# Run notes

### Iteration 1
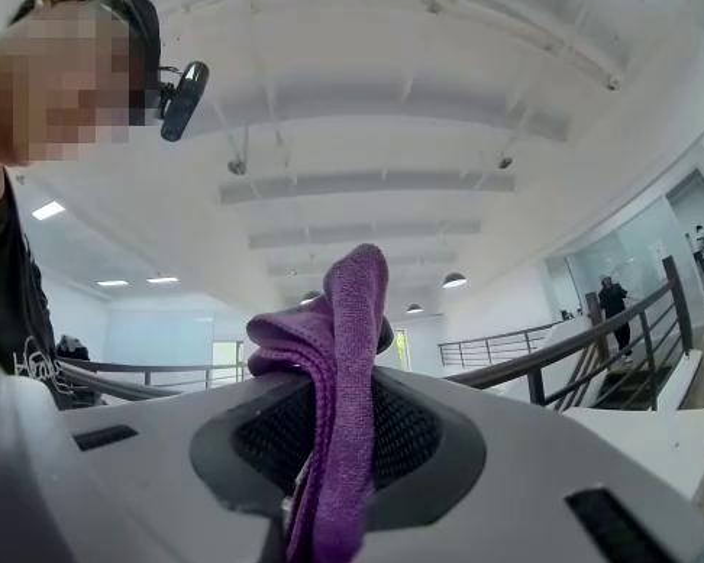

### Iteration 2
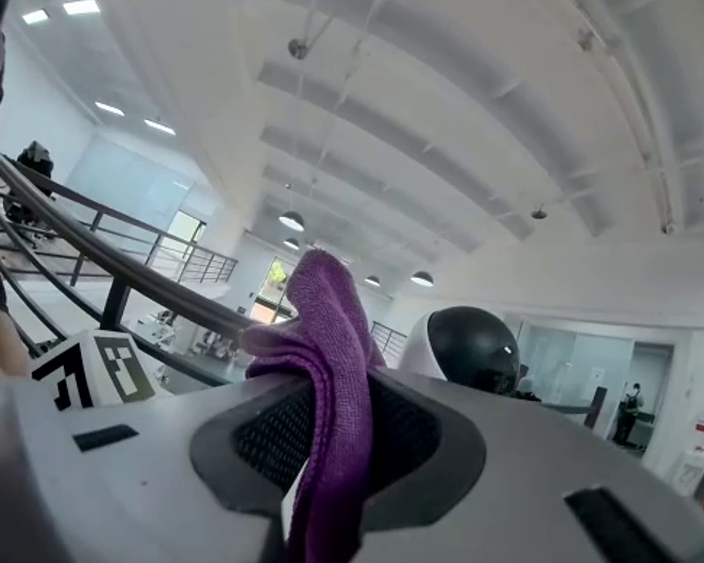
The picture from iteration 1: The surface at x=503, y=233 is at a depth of 4.55 m.
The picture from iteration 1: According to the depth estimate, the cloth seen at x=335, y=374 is 0.10 m from the camera.
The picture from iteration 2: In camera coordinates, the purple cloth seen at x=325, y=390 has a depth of 0.10 m.
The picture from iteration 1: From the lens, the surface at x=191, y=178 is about 2.68 m away.
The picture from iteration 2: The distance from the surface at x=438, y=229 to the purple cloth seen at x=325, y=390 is 5.55 m.
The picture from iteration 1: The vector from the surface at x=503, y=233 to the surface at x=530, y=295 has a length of 1.57 m.
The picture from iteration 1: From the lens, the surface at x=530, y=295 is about 4.19 m away.
